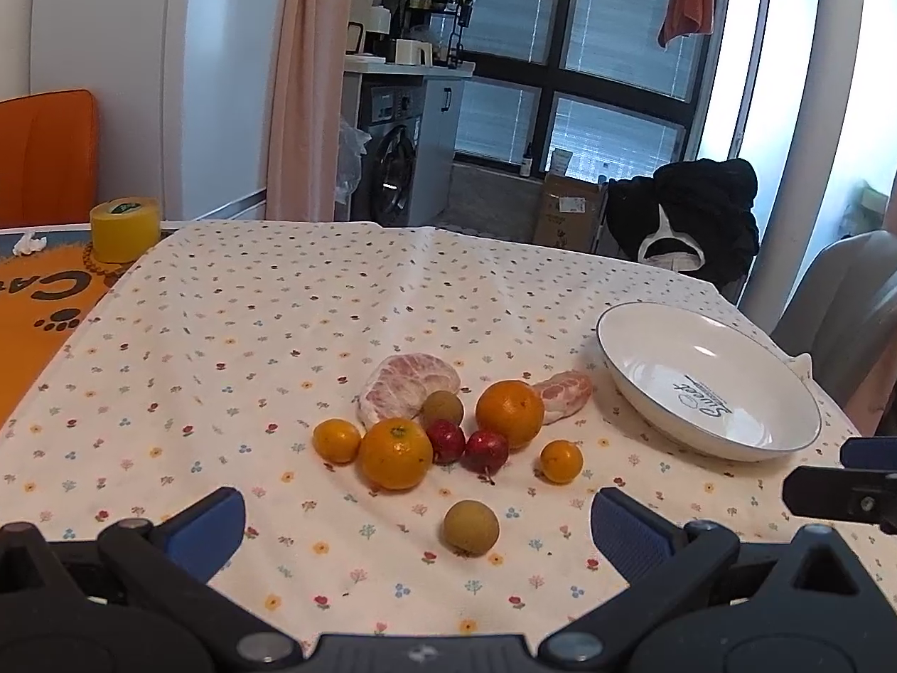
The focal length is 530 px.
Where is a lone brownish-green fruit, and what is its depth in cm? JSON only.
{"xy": [470, 526], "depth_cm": 24.7}
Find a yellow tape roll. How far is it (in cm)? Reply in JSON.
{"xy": [125, 229], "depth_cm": 46.9}
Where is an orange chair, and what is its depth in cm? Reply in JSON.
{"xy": [23, 158], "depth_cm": 82.8}
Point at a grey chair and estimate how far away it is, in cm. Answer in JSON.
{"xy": [866, 311], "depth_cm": 84.9}
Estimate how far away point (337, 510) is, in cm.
26.2
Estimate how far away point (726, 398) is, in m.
0.40
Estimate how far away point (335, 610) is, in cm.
21.6
